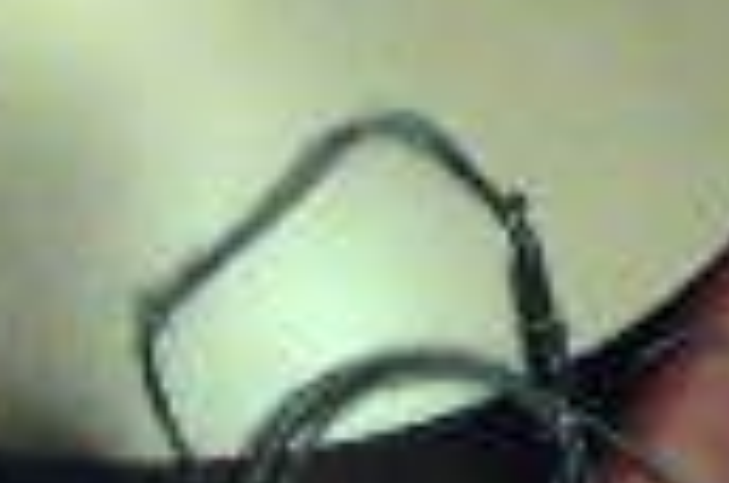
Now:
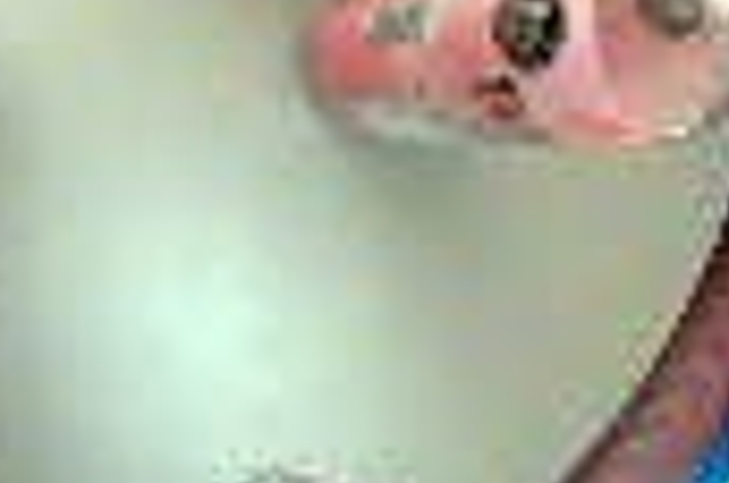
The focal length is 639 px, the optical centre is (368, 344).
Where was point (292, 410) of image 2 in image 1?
[417, 23]
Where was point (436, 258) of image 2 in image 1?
out of view
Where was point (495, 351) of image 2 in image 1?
[640, 36]
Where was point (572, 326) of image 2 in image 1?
[718, 41]
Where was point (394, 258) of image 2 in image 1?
out of view
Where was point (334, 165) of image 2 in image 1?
out of view
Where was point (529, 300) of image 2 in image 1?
out of view
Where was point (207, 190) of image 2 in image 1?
out of view
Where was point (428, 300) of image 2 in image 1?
out of view
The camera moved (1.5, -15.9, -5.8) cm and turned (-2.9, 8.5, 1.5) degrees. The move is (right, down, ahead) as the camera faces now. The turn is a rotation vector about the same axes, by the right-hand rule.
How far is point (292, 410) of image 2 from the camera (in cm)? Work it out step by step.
Same point in image 1: (417, 23)
Lens distortion: too large to triangulate
Estimated depth ≈ 27.4 cm
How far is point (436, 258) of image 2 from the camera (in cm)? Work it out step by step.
Same point in image 1: out of view, so can't triangulate
Estimated depth ≈ 29.3 cm
